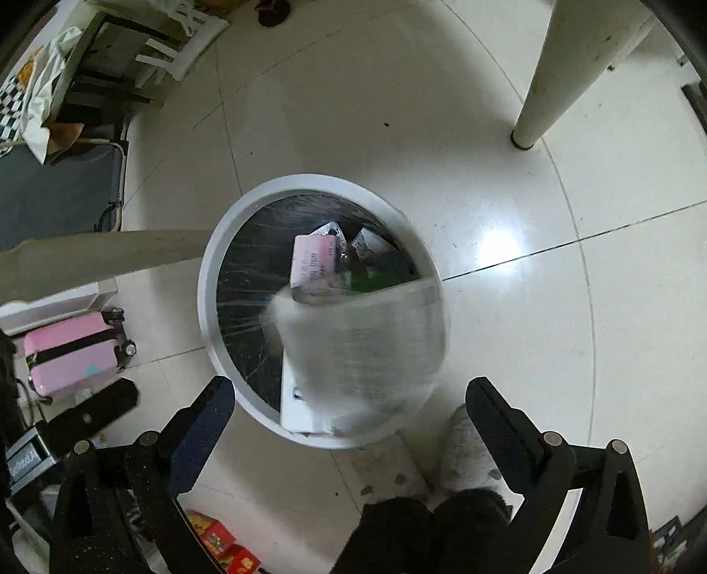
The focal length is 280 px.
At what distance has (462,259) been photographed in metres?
0.423

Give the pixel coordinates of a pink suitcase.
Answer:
(77, 354)

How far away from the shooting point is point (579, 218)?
1.119 ft

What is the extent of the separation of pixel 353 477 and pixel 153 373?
791 mm

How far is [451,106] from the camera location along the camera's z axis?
389 millimetres

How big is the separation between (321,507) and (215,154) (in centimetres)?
100.0

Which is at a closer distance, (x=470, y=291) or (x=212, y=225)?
(x=470, y=291)

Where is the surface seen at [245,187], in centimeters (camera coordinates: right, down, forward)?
(-23.5, -22.0, 54.9)

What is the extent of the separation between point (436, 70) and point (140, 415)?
5.280 ft

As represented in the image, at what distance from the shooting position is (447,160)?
0.408 m

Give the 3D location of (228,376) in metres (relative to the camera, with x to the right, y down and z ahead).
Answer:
(-0.144, 0.101, 0.284)

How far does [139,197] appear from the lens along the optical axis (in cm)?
72.0

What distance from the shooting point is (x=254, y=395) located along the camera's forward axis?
0.938 feet

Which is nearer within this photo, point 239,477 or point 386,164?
point 386,164

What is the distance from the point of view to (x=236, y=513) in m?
0.781

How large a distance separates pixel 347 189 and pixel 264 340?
0.226m

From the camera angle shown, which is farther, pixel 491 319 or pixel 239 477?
pixel 239 477

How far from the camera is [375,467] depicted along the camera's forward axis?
18.53 inches

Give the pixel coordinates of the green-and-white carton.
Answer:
(365, 341)
